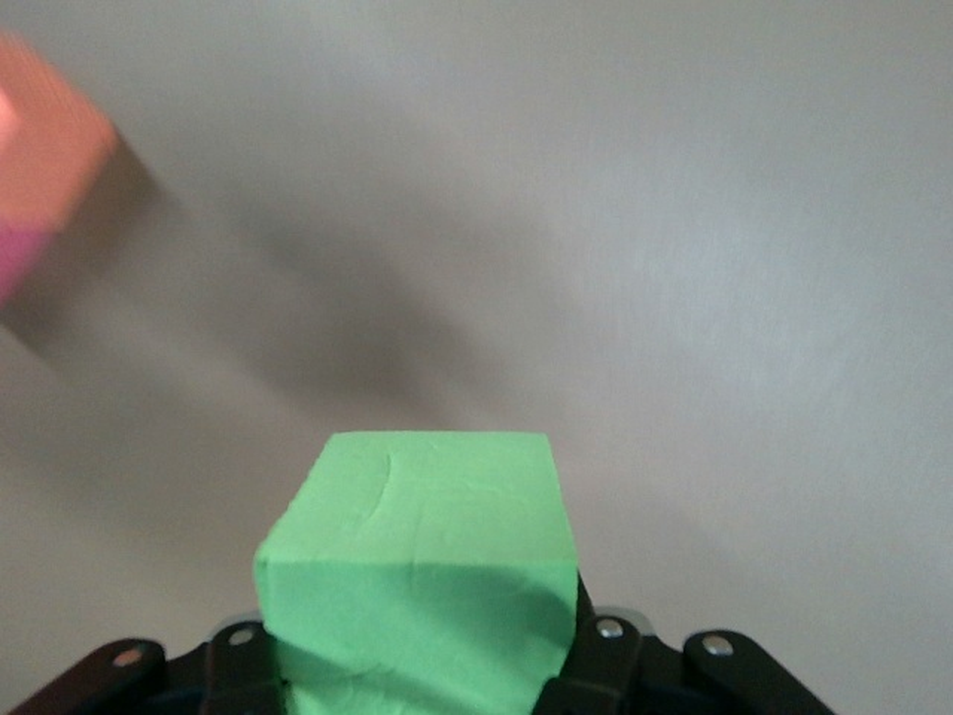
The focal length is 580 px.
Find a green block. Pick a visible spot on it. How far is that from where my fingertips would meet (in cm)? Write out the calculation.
Where the fingertips would meet: pixel (442, 569), depth: about 16.4 cm
Green block: pixel (414, 572), depth: about 10.1 cm
Forward = object depth - fingertip depth = 10.1 - 16.4 = -6.3 cm
Right of the fingertips: about -0.1 cm
Down from the fingertips: about -2.2 cm
Distance = sqrt(forward^2 + right^2 + down^2) = sqrt((-6.3)^2 + (-0.1)^2 + (-2.2)^2) = 6.7 cm
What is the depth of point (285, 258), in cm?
29.0
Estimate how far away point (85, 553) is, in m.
0.34
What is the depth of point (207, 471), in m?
0.32
